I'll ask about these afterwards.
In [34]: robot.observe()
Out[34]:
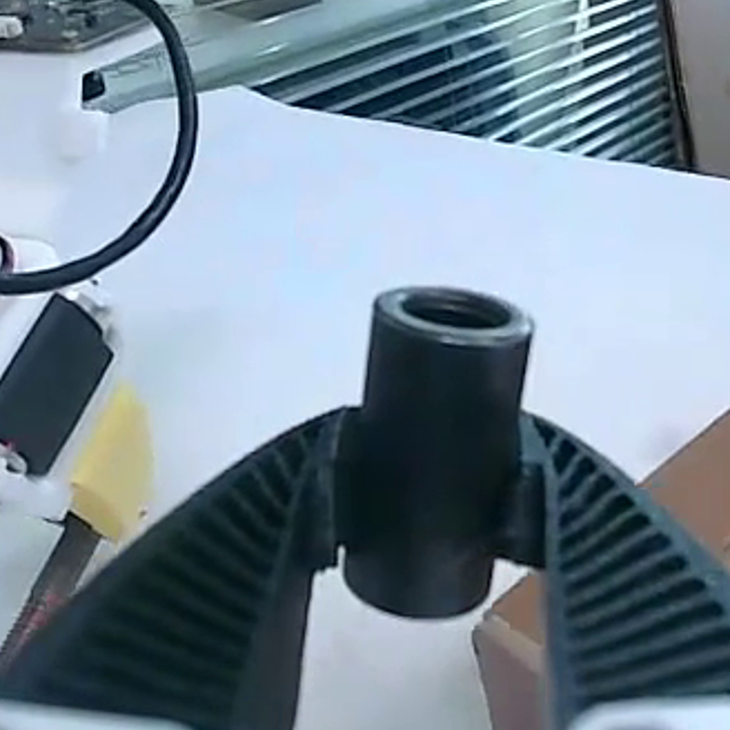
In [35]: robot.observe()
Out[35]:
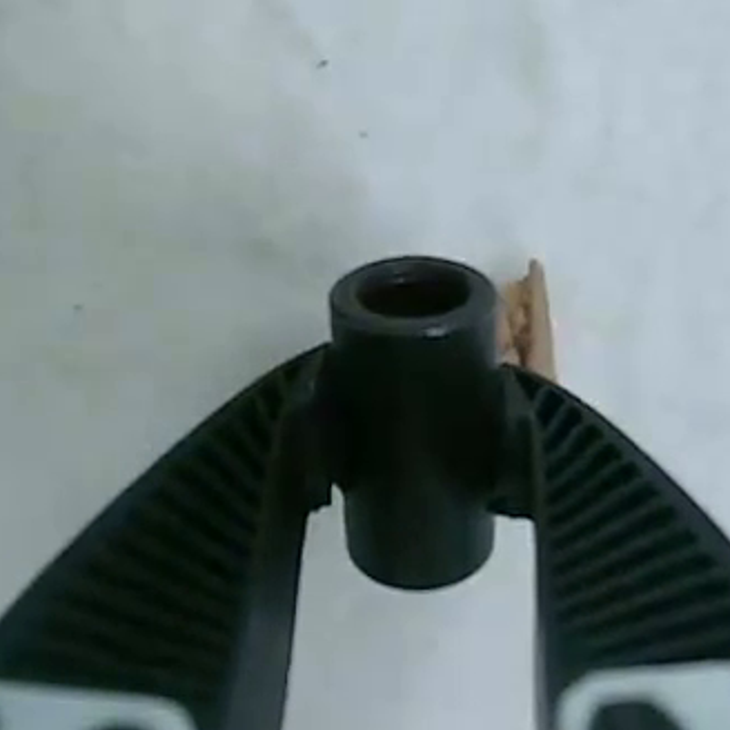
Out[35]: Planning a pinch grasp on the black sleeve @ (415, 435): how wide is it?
2.4 centimeters

